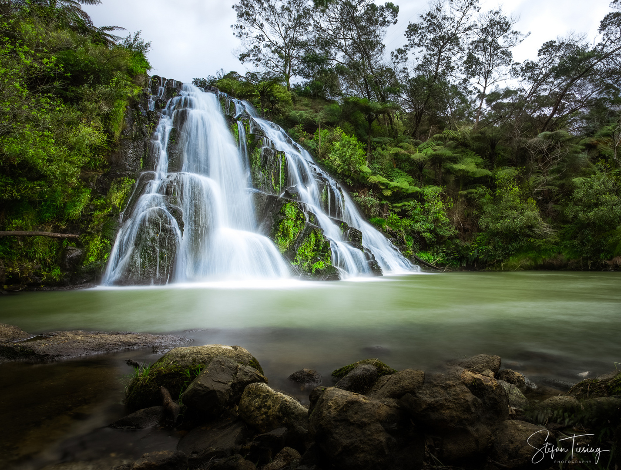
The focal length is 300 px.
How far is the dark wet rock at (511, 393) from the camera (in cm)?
224.0
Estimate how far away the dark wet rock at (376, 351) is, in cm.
357.0
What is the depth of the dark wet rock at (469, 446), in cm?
164.6
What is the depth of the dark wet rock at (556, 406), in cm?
189.8
